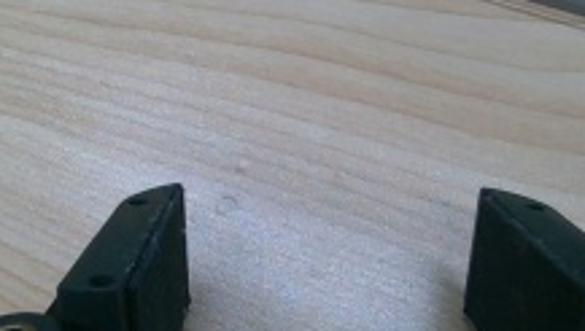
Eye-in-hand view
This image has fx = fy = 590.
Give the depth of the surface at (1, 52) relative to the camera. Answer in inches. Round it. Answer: It's roughly 6 inches from the lens.
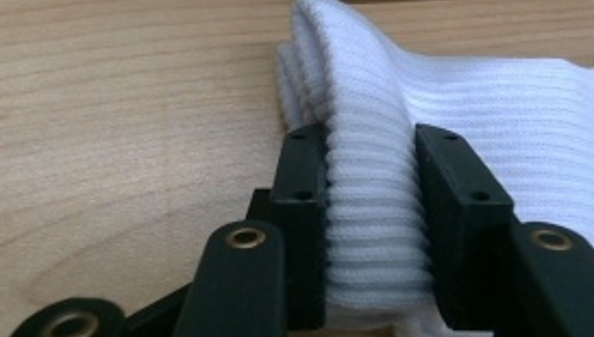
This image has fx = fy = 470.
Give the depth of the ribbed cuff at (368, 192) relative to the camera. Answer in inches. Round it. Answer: It's roughly 4 inches from the lens.
